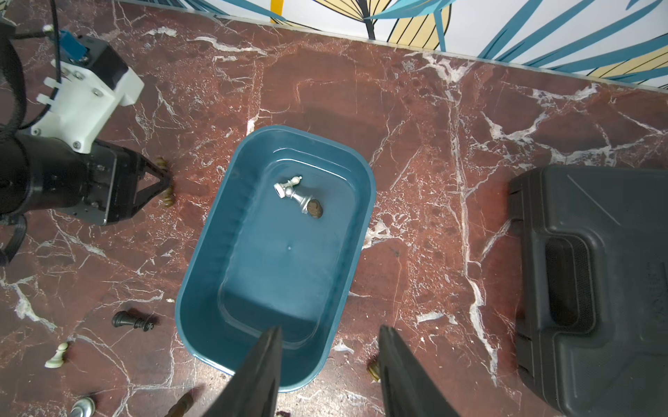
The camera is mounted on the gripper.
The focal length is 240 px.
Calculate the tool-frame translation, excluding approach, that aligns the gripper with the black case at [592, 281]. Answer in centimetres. right: 26.4 cm and down: 8.1 cm
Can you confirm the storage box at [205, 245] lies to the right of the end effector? no
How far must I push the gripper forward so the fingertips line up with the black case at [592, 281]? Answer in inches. 4.6 in
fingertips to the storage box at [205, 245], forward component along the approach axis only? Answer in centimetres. 15.3 cm
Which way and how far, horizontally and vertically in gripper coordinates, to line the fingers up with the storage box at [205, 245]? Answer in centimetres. left: 13.8 cm and down: 6.7 cm
